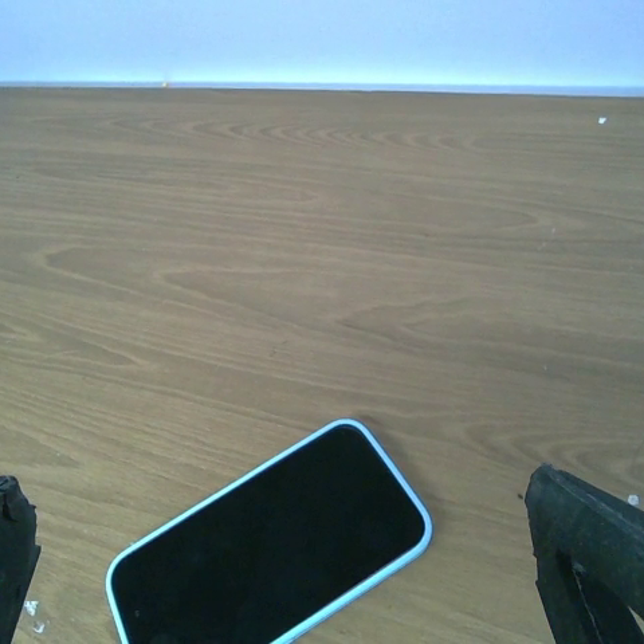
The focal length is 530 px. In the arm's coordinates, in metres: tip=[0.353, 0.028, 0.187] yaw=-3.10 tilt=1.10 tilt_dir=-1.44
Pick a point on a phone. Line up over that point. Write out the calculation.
Phone: pixel (281, 549)
Where the gripper would land: (353, 623)
Gap right in the picture ~ -0.031 m
Gap up in the picture ~ 0.030 m
Picture right, in the arm's axes = (cos(yaw), sin(yaw)) = (cos(-3.10), sin(-3.10)) = (-0.999, -0.042)
Picture up, in the arm's axes = (-sin(yaw), cos(yaw)) = (0.042, -0.999)
Move = gap right * picture right + gap up * picture up = -0.031 * (-0.999, -0.042) + 0.030 * (0.042, -0.999) = (0.032, -0.029) m
New position = tip + move = (0.353, 0.028) + (0.032, -0.029) = (0.385, -0.001) m
Length of the move = sqrt(0.032**2 + (-0.029)**2) = 0.043 m
Lined up before moving (within 0.02 m)? 0.043 >= 0.02, so no
